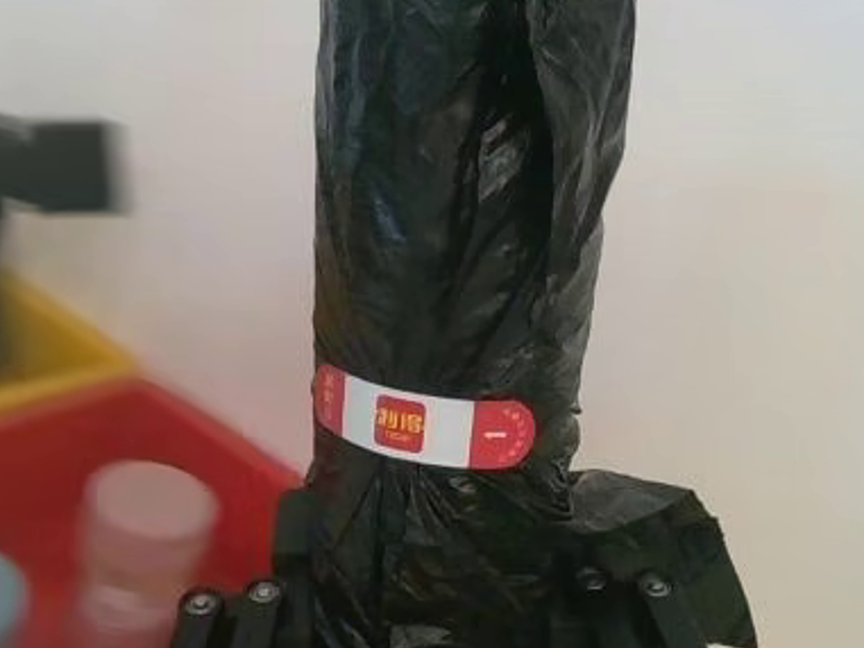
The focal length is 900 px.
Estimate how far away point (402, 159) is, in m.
0.110
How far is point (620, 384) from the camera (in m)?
0.361
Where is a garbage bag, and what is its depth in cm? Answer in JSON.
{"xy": [475, 50], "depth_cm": 10.3}
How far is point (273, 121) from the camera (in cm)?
42.0
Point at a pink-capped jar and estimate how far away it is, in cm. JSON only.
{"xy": [148, 519], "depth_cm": 34.3}
